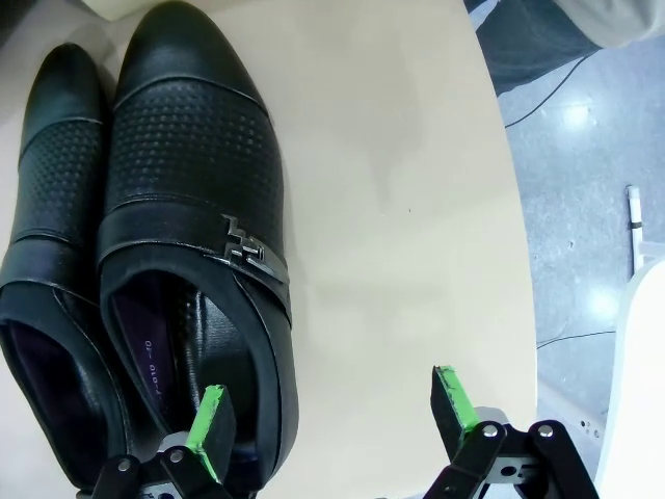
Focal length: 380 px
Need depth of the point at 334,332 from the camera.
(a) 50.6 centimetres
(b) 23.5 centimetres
(b) 23.5 centimetres
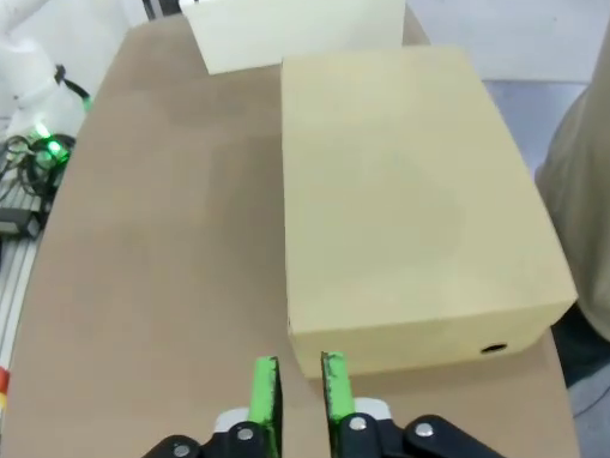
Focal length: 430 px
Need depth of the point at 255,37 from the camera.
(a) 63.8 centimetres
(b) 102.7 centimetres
(a) 63.8 centimetres
